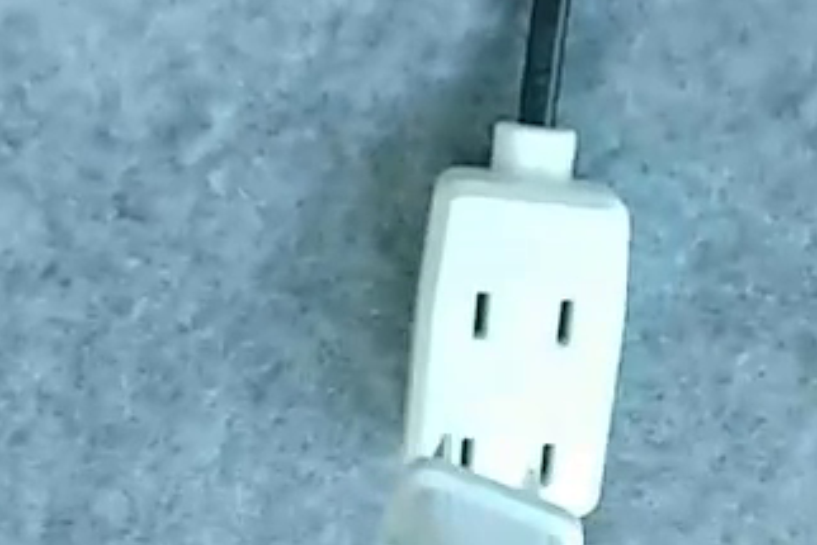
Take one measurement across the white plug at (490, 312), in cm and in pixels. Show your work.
Real size ~ 3.0 cm
Edges: (417, 303), (623, 329)
Apparent size = sqrt((623 - 417)**2 + (329 - 303)**2) = 208 px
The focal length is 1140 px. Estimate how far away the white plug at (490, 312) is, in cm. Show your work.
Depth = focal length * real size / apparent size = 1140 * 3.0 / 208 = 16.4 cm
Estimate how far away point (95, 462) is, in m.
0.182
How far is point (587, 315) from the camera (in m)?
0.162
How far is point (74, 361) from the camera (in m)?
0.175
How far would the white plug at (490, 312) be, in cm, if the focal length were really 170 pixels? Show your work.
Depth = focal length * real size / apparent size = 170 * 3.0 / 208 = 2.5 cm
